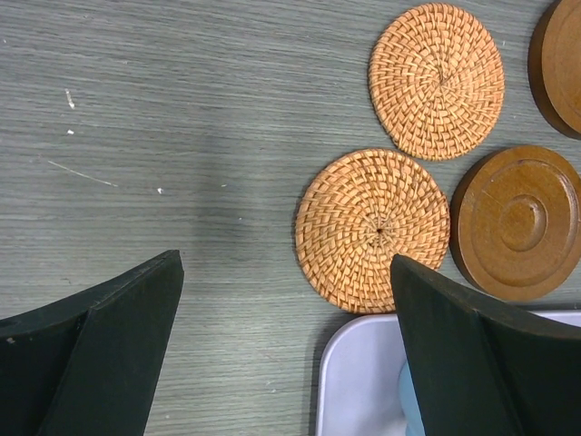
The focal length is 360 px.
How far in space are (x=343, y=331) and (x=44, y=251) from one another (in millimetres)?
176

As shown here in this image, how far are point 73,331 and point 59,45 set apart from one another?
179 millimetres

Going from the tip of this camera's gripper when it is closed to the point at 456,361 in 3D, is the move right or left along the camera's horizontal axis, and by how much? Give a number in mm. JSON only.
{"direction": "right", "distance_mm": 45}

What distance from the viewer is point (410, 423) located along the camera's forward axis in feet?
0.72

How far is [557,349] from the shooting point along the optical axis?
0.189ft

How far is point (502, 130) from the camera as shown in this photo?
24.7 cm

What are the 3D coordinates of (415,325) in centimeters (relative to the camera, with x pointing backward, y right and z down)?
(-12.0, 4.2, 3.6)

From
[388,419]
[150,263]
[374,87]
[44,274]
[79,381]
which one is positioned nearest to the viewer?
[79,381]

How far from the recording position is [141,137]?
19.8 centimetres

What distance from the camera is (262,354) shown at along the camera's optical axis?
22.3 cm

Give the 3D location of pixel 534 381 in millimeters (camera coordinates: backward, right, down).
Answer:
(-63, 44, 29)

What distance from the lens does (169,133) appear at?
0.20 m

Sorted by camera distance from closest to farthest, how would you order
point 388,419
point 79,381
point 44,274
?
point 79,381
point 44,274
point 388,419

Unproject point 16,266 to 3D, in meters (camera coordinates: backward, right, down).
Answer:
(-0.190, -0.149, 0.026)

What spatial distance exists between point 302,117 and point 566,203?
20.0cm

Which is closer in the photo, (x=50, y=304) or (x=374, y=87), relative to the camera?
(x=50, y=304)

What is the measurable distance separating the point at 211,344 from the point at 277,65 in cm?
17.2

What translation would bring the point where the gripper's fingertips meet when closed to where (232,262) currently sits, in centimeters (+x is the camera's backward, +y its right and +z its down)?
(-6.5, -3.3, 0.9)

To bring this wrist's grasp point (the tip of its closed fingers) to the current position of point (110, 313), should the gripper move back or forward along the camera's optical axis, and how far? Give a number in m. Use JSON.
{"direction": "back", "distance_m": 0.061}

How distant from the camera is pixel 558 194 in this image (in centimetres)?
25.0

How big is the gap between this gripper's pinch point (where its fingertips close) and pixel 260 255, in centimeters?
7.0

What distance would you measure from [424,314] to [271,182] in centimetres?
12.8

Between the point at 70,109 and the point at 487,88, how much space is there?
255 mm

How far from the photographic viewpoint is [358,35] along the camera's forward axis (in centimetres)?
21.9

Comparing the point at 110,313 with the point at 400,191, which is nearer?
the point at 110,313

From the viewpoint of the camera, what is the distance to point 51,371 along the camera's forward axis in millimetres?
67

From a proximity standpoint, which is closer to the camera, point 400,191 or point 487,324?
point 487,324
